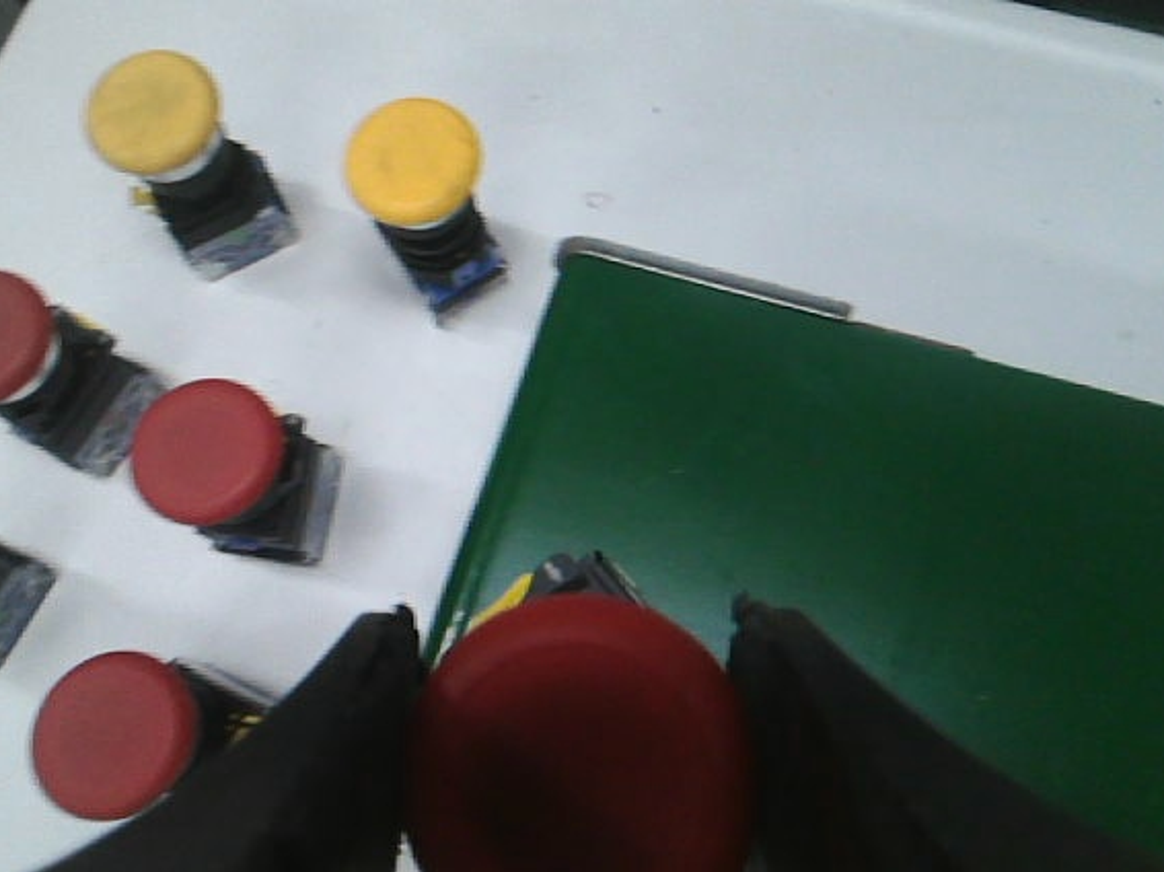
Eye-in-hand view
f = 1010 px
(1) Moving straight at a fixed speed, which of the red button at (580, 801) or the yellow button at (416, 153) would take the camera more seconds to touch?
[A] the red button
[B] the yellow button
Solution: B
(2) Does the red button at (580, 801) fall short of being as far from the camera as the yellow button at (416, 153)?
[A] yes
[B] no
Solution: A
